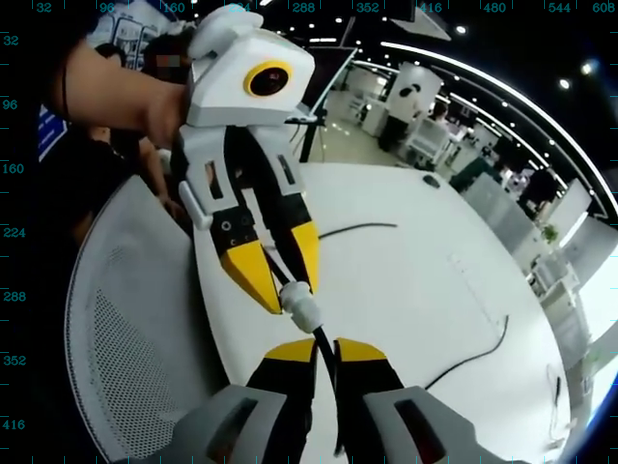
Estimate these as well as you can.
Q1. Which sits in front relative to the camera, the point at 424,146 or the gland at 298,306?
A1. The gland at 298,306

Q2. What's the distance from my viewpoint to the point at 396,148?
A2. Around 320.5 centimeters

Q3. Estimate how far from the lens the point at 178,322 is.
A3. Around 21.6 centimeters

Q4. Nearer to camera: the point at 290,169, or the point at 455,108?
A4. The point at 290,169

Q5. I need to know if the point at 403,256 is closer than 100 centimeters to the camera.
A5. Yep

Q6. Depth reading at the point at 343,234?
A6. Around 44.0 centimeters

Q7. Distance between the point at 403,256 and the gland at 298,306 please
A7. Around 38.9 centimeters

